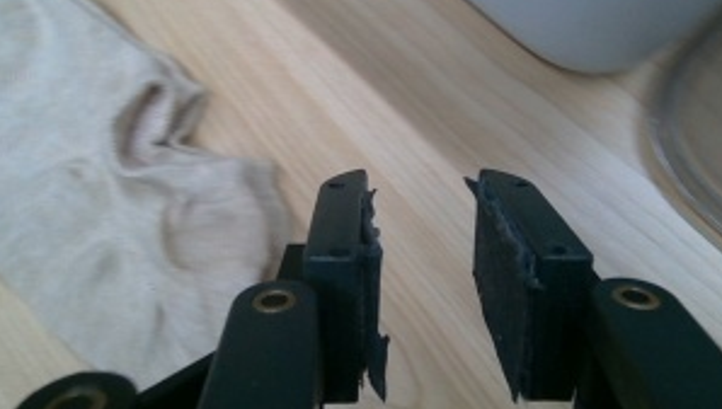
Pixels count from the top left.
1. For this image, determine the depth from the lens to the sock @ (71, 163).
Approx. 0.183 m.
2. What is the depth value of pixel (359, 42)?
Approx. 0.179 m.
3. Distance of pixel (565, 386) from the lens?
Approx. 0.075 m.
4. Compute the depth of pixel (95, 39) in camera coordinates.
Approx. 0.192 m.
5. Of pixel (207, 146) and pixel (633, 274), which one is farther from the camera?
Pixel (207, 146).
